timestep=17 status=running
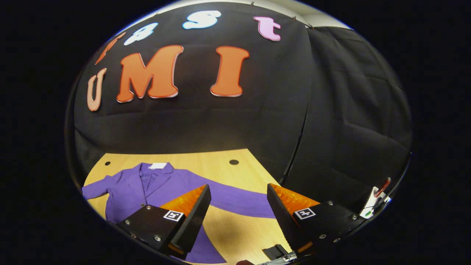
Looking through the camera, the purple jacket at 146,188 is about 32.1 centimeters away.
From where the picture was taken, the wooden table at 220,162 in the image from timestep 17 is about 62.8 centimeters away.
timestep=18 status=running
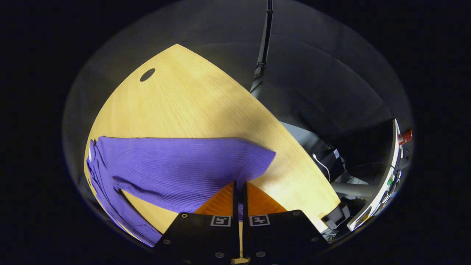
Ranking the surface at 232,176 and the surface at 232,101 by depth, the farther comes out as the surface at 232,101.
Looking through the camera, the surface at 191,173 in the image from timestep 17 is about 49.0 centimeters away.
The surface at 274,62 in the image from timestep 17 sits 48.7 centimeters from the camera.
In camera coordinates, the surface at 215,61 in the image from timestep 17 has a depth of 41.5 centimeters.
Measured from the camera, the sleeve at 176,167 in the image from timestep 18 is 13.9 centimeters away.
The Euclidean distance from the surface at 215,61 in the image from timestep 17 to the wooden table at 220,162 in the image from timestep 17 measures 57.7 centimeters.
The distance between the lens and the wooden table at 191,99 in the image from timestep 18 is 16.4 centimeters.
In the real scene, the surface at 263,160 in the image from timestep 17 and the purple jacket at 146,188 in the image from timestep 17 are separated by 77.4 centimeters, point to point.
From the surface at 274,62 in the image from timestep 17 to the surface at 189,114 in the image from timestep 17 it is 53.4 centimeters.
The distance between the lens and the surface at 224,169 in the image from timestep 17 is 57.2 centimeters.
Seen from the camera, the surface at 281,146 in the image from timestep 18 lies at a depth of 13.8 centimeters.
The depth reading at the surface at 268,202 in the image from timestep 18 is 9.0 centimeters.
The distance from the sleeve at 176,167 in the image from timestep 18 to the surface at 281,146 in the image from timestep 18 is 13.9 centimeters.
